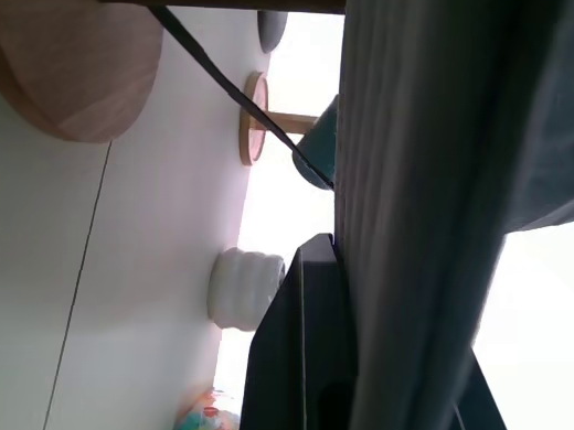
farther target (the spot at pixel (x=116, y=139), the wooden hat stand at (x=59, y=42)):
The spot at pixel (x=116, y=139)
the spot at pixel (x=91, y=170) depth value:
211 mm
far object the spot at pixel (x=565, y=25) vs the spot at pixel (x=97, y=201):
The spot at pixel (x=97, y=201)
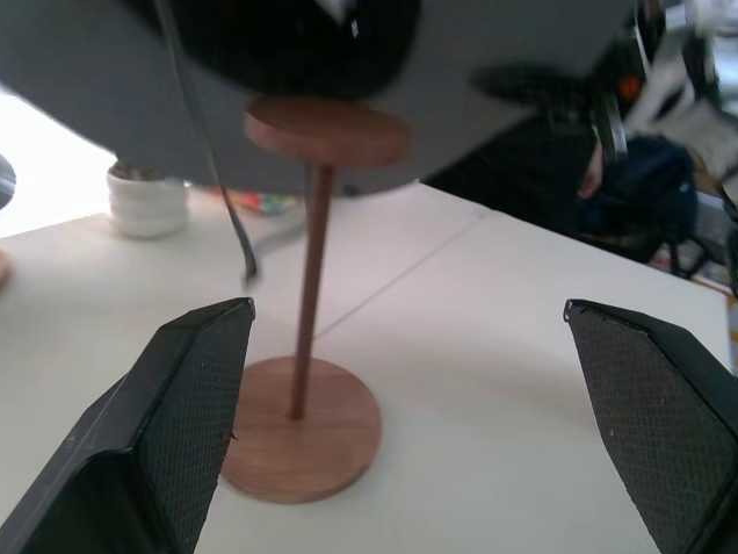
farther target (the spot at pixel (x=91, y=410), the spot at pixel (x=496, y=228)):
The spot at pixel (x=496, y=228)
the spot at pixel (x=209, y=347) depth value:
78 mm
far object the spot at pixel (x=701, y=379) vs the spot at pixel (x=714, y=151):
The spot at pixel (x=714, y=151)
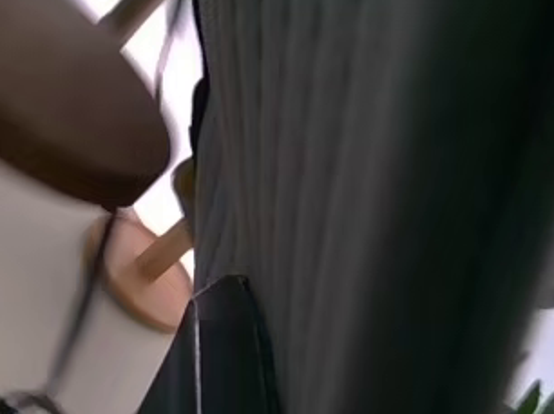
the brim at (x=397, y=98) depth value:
61 mm
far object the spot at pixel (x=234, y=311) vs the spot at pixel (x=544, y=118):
The spot at pixel (x=234, y=311)
